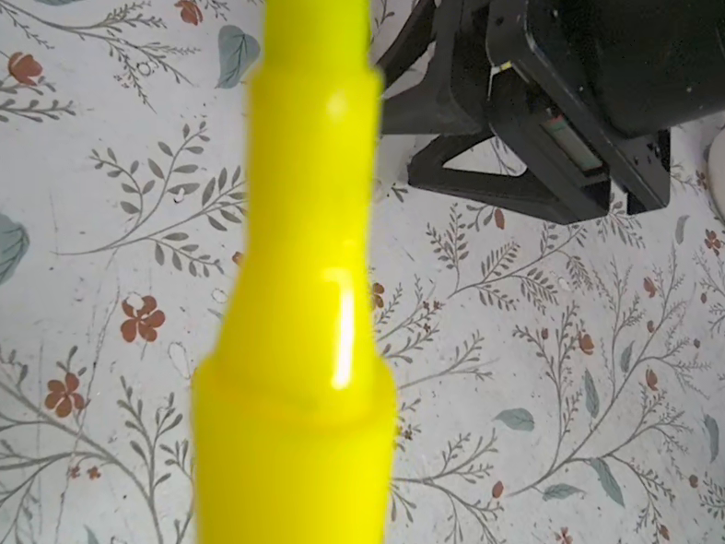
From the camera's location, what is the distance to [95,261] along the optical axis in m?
0.20

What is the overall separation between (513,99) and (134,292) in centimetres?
13.7

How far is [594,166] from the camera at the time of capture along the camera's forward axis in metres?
0.21

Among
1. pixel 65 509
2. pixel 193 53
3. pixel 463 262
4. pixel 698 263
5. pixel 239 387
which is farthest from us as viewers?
pixel 698 263

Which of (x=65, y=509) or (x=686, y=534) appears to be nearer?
(x=65, y=509)

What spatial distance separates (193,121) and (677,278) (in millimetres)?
319

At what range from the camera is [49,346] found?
0.18m

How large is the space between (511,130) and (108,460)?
0.16 meters

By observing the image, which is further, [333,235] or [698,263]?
[698,263]

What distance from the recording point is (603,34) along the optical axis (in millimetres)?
199

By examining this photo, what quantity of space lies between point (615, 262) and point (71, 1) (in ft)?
1.01

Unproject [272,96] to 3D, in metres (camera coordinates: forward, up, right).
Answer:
(0.049, 0.013, -0.008)

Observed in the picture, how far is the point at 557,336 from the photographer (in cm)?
32.8

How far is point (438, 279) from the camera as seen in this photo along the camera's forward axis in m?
0.29

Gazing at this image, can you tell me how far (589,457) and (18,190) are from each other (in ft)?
0.91

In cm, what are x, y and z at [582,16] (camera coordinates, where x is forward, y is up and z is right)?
(20.1, 7.2, 6.4)

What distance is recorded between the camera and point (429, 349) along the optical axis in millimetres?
272

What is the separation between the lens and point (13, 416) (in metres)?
0.17

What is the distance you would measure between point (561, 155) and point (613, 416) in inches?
6.91

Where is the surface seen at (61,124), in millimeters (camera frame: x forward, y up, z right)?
(206, 48, -105)

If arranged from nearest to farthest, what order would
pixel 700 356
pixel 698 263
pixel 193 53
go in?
1. pixel 193 53
2. pixel 700 356
3. pixel 698 263

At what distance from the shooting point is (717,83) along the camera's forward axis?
0.618ft

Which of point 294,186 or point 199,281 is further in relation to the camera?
point 199,281
